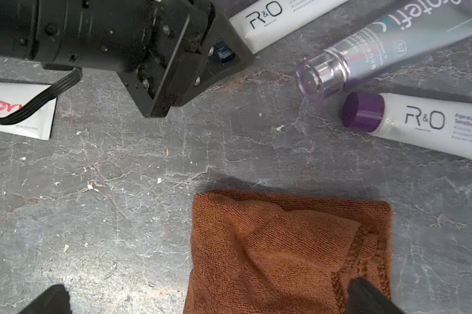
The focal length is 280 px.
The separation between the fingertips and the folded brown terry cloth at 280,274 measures 134 mm.
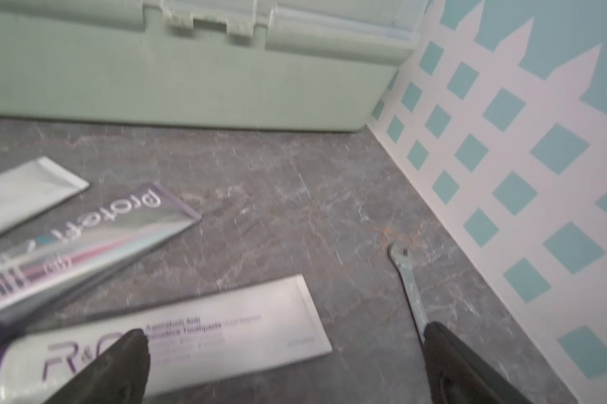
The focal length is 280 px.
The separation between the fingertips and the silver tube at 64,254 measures 134 mm.
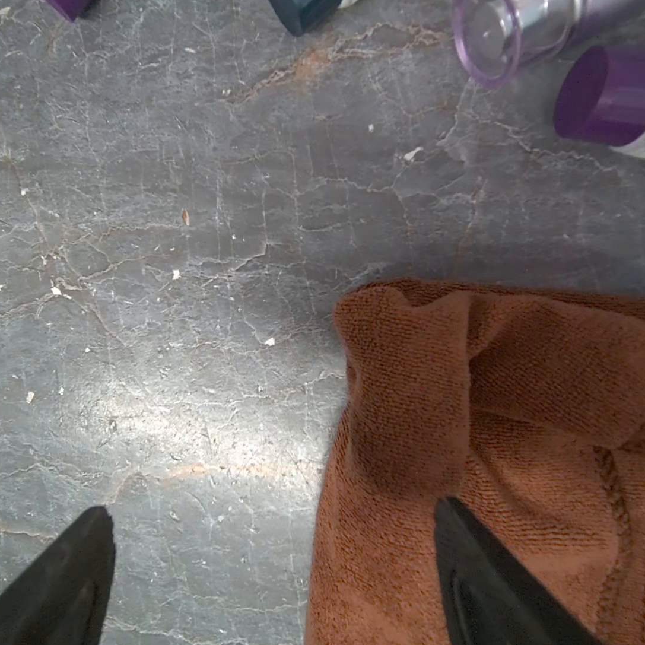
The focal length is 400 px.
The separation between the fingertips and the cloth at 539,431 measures 103 mm.
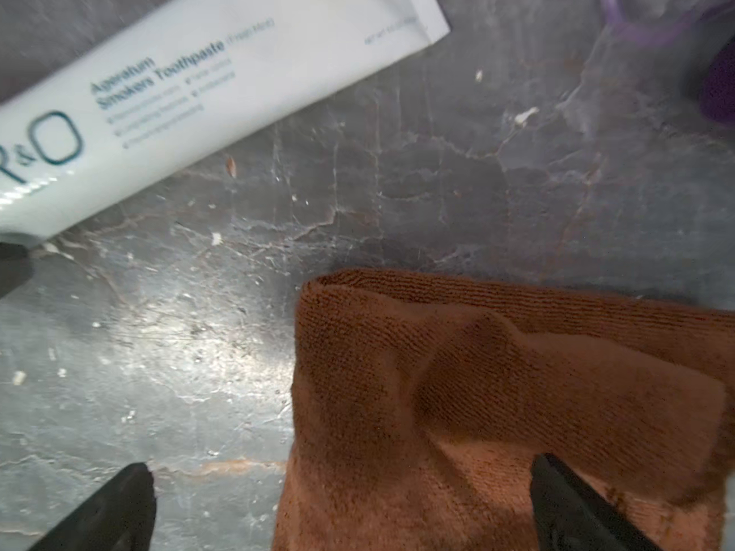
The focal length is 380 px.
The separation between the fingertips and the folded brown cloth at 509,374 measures 58 mm.
